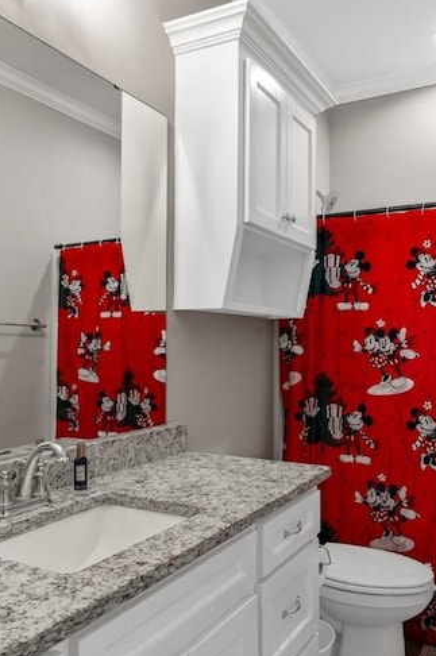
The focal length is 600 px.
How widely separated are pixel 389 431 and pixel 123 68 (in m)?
1.77

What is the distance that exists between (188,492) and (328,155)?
2359 millimetres

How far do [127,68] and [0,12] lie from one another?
49cm

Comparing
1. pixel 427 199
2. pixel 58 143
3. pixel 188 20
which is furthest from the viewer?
pixel 427 199

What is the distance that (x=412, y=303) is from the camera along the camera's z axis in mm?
2572

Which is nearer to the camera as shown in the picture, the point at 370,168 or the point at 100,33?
the point at 100,33

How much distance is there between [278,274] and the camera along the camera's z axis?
250 cm

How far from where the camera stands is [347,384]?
2685 millimetres

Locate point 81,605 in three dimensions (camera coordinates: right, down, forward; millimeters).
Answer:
(-195, 400, 852)

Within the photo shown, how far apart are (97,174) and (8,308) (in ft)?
1.67

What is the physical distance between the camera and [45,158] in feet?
5.10

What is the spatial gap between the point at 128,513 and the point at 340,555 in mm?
1233

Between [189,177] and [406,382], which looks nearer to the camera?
[189,177]

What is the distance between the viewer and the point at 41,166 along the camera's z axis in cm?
154

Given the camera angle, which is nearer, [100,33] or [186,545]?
[186,545]

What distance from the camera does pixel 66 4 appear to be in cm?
166

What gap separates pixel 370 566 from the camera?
7.40ft

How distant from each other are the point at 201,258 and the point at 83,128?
547 mm

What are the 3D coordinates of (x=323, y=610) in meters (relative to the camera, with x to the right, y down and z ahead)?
(0.39, 1.05, 2.17)

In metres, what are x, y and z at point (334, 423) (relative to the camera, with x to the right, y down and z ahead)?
(0.53, 0.44, 2.70)

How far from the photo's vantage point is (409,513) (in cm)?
253

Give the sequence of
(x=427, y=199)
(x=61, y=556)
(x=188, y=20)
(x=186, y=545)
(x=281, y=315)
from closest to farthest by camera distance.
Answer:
1. (x=186, y=545)
2. (x=61, y=556)
3. (x=188, y=20)
4. (x=281, y=315)
5. (x=427, y=199)

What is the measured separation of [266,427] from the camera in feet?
9.10
